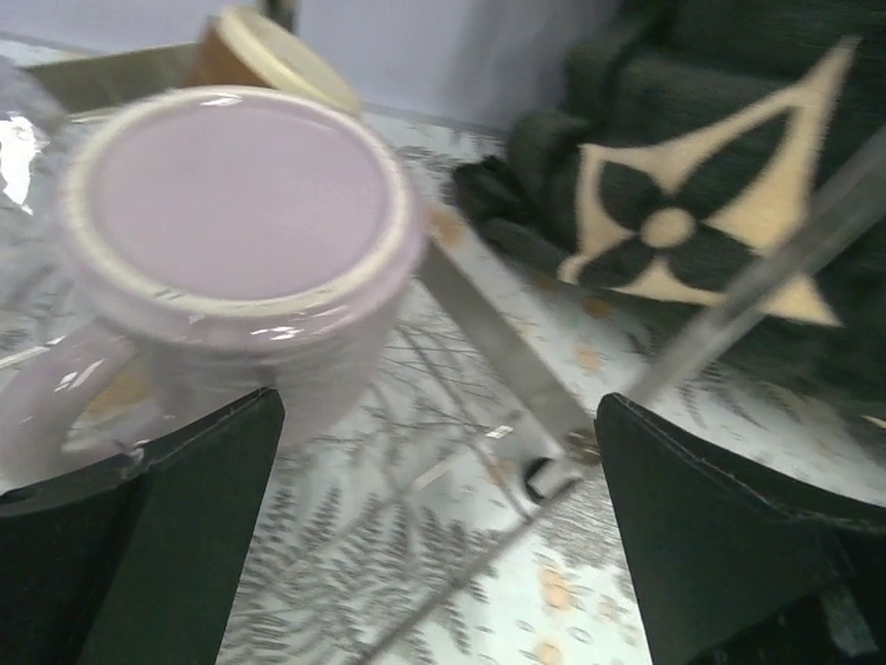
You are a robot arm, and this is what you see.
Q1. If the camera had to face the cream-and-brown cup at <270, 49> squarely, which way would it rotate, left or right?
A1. left

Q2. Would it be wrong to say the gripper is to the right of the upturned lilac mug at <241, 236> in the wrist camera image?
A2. no

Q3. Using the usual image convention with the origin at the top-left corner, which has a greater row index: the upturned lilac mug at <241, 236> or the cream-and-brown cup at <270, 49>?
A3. the upturned lilac mug

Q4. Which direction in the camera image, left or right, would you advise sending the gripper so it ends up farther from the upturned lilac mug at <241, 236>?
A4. right

